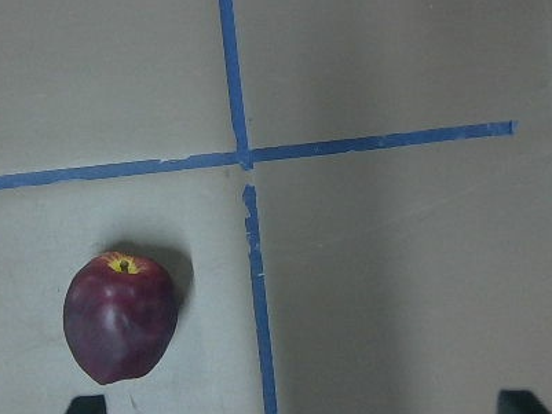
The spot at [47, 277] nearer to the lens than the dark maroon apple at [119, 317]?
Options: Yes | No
No
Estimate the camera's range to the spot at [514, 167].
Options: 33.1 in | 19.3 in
19.3 in
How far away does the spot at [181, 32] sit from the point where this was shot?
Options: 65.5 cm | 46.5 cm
46.5 cm
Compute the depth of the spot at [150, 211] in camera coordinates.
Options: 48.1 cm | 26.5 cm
48.1 cm
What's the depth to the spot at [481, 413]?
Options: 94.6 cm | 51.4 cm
51.4 cm
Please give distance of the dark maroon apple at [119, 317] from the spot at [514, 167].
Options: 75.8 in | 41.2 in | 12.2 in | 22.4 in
12.2 in
